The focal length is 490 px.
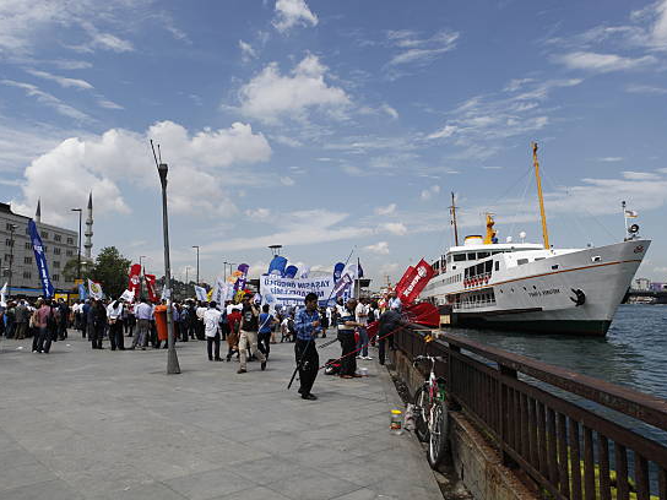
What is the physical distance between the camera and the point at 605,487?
8.42ft

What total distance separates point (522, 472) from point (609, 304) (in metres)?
26.5

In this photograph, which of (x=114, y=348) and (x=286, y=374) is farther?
(x=114, y=348)

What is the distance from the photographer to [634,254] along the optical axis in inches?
1030

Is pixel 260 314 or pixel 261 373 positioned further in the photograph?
pixel 260 314

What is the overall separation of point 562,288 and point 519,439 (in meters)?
26.9

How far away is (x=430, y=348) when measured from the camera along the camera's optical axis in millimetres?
7355

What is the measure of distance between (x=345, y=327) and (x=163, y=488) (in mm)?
8004

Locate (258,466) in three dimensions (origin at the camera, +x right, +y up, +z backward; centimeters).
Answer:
(-77, -222, -505)

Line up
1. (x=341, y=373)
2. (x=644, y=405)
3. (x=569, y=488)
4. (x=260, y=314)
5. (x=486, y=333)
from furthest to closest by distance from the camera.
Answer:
1. (x=486, y=333)
2. (x=260, y=314)
3. (x=341, y=373)
4. (x=569, y=488)
5. (x=644, y=405)

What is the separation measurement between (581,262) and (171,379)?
23.8 metres

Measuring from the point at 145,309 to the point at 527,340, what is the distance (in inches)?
855

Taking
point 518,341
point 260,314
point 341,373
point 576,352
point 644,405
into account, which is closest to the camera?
point 644,405

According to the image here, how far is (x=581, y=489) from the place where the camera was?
2935mm

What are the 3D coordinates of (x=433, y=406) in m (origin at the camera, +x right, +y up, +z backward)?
(1.14, -1.79, -5.65)

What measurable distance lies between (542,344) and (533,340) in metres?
3.03

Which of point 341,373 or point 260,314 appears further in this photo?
point 260,314

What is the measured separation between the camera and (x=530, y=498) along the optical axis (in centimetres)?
340

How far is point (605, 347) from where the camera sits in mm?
25424

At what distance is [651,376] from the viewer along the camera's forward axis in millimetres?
16603

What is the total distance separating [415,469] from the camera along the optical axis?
5115 mm

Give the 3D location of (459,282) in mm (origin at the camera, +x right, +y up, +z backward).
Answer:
(10393, -2696, -40838)

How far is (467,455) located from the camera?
16.1 feet
